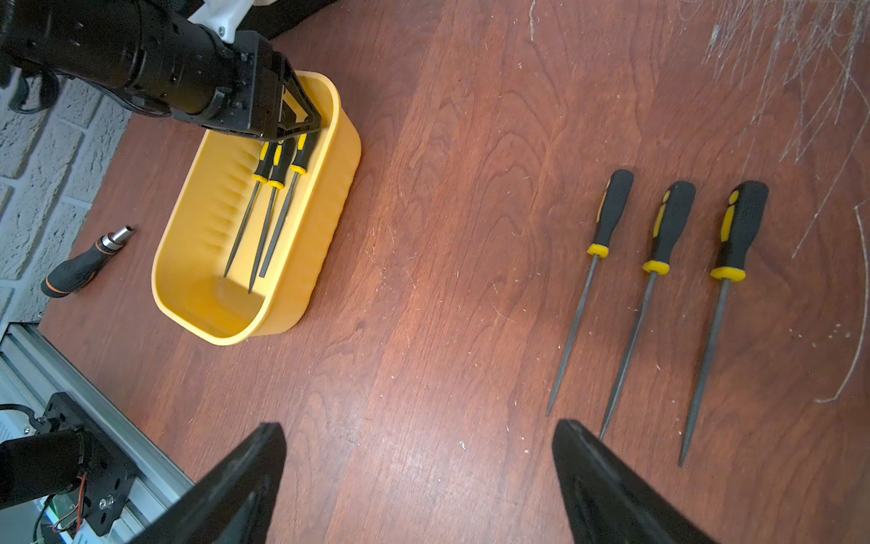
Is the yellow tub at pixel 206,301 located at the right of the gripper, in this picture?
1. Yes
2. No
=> 2
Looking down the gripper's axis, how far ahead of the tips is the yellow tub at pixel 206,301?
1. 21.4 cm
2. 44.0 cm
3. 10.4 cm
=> 1
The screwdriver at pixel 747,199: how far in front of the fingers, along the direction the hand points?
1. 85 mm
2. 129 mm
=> 2
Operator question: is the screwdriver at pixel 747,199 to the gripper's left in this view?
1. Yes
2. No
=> 2
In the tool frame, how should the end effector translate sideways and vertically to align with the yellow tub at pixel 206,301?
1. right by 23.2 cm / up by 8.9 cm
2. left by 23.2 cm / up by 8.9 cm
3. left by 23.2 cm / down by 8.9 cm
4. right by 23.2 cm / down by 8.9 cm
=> 3
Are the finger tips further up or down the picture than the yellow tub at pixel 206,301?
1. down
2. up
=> 1
